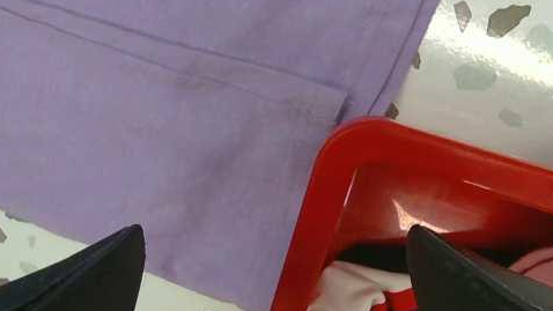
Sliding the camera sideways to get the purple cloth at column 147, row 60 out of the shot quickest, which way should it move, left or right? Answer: right
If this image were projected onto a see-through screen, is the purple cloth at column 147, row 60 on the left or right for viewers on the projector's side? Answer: left
